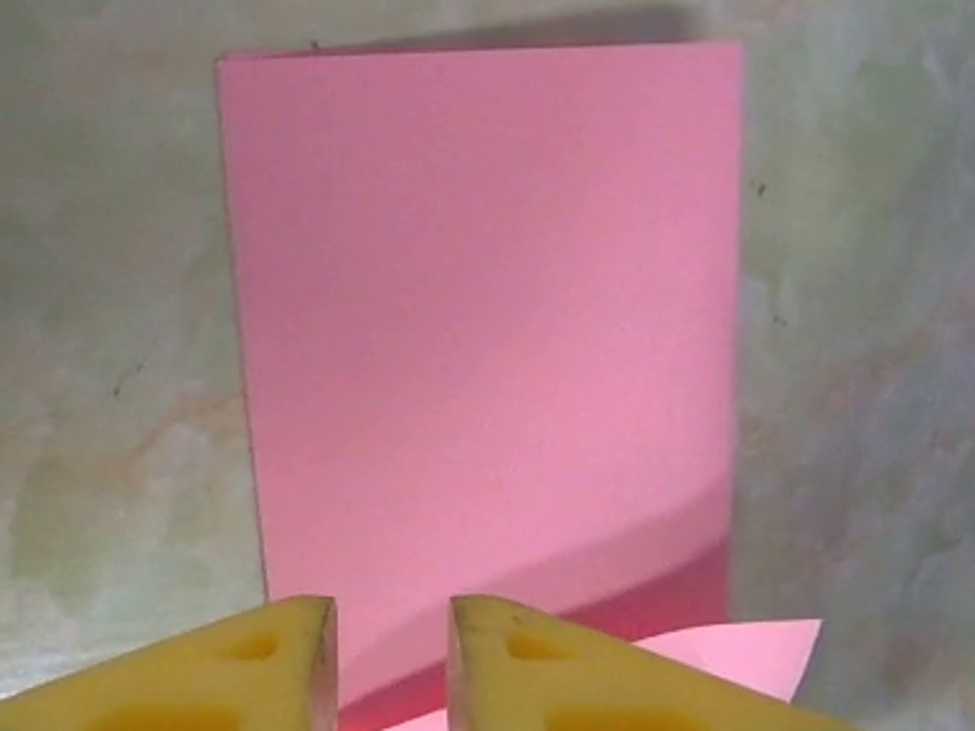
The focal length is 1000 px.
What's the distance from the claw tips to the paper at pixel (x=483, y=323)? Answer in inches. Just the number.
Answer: 2.9
